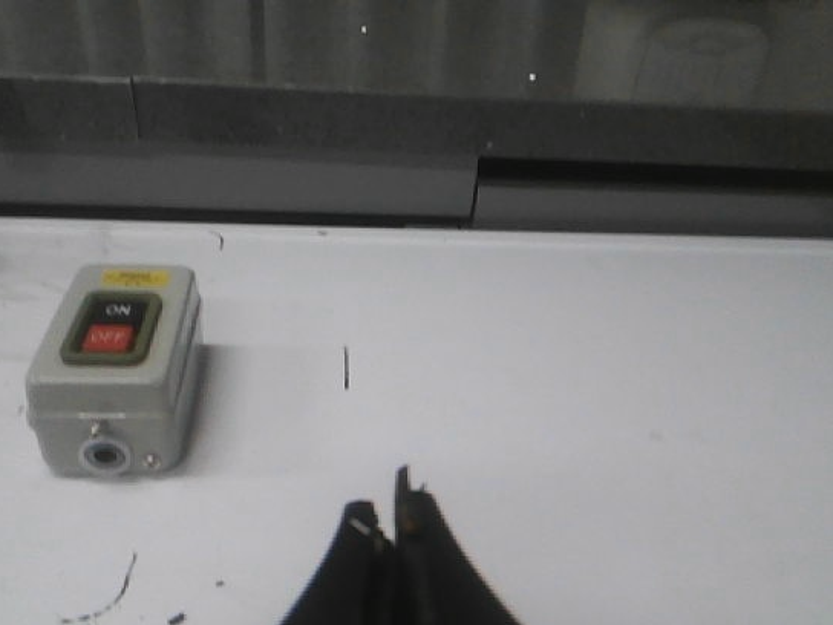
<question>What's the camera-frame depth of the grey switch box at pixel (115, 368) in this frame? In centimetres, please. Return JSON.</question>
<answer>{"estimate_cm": 30.3}</answer>
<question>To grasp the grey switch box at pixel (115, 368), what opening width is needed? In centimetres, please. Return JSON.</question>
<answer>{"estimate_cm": 7.8}</answer>
